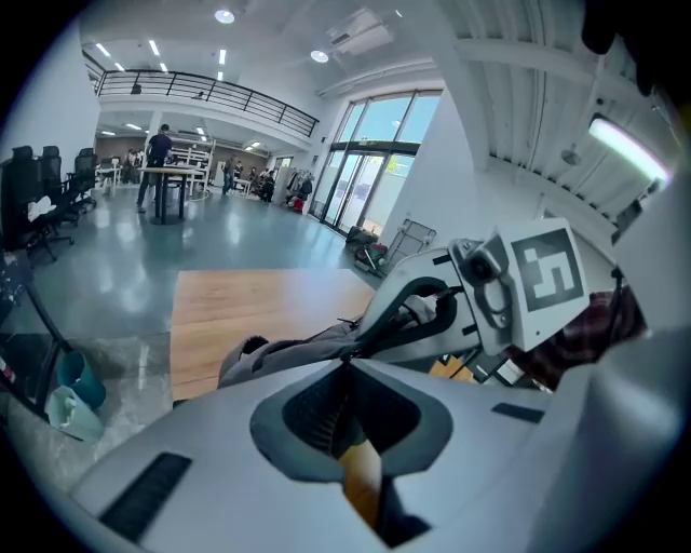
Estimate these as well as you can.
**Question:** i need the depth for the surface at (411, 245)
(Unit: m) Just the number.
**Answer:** 2.868

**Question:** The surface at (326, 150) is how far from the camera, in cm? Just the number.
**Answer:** 471.0

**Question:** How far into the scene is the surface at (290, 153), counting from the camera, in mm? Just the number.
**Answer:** 5486

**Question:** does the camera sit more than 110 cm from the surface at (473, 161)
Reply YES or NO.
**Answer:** YES.

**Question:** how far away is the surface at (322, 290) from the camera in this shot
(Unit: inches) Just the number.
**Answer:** 31.4

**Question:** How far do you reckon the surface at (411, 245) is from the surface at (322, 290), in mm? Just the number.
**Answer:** 2578

